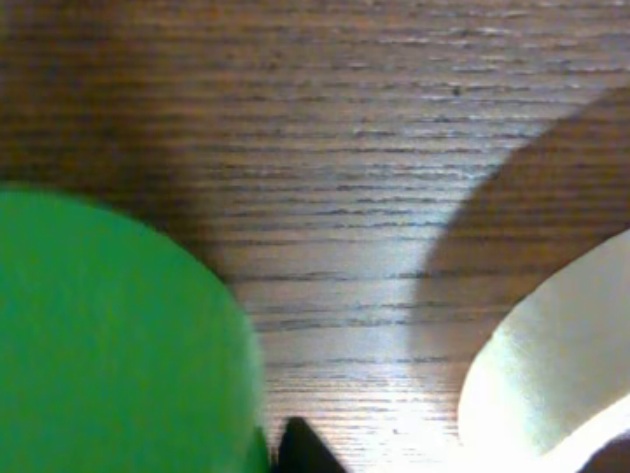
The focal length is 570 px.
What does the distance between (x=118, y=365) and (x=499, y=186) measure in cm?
6.5

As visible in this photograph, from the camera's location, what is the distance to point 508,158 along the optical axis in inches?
3.67

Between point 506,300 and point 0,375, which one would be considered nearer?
point 0,375

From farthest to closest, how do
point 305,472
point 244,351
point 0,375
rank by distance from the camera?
point 244,351 → point 305,472 → point 0,375

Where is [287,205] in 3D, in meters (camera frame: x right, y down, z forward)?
(-0.005, -0.005, 0.092)

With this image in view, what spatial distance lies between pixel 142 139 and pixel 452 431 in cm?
9.3

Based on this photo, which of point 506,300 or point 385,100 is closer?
point 385,100

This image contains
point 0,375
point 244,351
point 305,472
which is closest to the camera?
point 0,375

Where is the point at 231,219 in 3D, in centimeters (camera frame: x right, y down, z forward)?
(-1.4, -0.3, 9.2)

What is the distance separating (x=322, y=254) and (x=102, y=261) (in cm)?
3.9

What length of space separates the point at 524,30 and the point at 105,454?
0.075 metres

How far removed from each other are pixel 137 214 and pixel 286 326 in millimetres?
36

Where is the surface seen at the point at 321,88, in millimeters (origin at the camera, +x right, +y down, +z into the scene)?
(1, -21, 83)

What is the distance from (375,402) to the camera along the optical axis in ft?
0.398

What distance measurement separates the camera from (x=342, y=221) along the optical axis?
0.313 feet

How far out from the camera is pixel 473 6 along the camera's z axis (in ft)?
0.261

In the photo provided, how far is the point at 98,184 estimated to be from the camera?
8.4cm

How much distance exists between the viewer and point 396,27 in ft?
0.261

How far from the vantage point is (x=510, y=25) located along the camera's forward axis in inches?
3.22

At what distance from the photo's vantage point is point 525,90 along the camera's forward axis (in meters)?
0.087

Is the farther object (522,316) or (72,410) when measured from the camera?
(522,316)

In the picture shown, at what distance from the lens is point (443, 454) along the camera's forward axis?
0.441 ft
